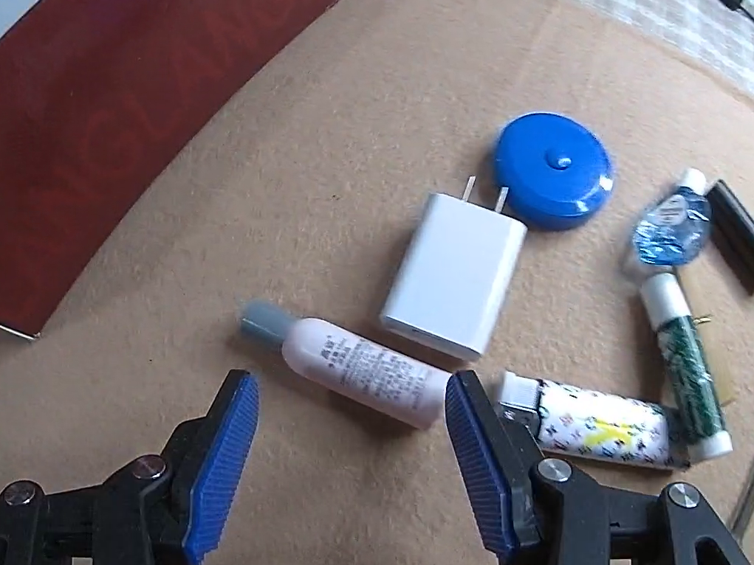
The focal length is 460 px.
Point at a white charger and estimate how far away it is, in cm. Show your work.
Location: (452, 281)
Endpoints: (410, 245), (508, 283)
Size in the image = √((508 - 410)² + (283 - 245)²) = 105 px
Real size ≈ 3.4 cm
Distance from the camera = focal length · real size / size in the image = 460 · 3.4 / 105 = 14.9 cm
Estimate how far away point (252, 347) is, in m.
0.163
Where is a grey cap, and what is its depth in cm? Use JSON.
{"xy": [264, 321], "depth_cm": 15.4}
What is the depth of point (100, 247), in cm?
18.8
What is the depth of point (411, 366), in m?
0.137
